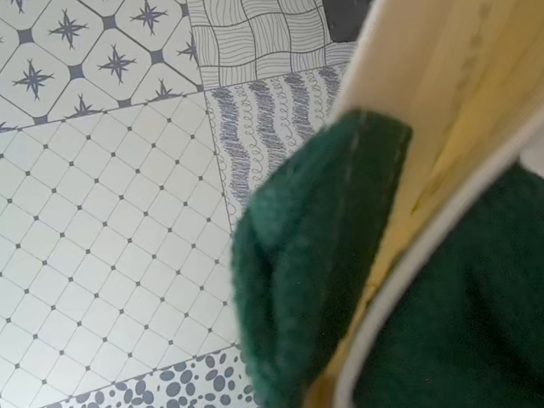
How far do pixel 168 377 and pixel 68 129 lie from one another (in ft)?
1.175

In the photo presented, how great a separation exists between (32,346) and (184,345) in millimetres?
198

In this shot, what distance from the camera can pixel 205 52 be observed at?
27.42 inches

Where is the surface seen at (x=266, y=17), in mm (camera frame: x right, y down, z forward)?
(-7, -270, 699)

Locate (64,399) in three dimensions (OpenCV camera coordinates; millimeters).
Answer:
(-276, 237, 731)

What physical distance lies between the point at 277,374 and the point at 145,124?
676 millimetres

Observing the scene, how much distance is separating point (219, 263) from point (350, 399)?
0.673 metres

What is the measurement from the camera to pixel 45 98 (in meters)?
0.684

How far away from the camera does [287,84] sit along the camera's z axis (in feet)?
2.337

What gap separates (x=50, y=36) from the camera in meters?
0.676

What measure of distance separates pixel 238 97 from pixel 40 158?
28.3cm

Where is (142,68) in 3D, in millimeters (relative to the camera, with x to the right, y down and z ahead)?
(-186, -188, 691)

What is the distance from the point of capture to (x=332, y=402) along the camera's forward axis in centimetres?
6.7

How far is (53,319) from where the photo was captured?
28.21 inches

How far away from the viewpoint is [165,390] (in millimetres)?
745

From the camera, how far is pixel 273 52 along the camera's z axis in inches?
27.77

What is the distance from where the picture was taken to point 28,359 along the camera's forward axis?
720 mm
